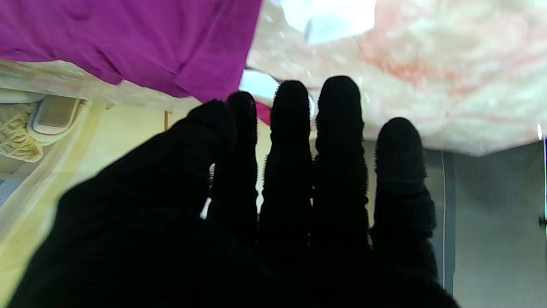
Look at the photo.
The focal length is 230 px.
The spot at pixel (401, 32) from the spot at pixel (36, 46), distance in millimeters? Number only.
415
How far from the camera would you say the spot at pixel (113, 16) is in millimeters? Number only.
217
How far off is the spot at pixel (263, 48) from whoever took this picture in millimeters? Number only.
267
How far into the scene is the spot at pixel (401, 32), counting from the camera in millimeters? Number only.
210
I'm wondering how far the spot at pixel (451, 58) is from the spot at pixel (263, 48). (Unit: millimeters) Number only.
196
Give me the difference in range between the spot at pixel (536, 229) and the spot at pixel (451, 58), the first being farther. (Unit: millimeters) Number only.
256
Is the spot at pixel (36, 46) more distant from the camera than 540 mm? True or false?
False
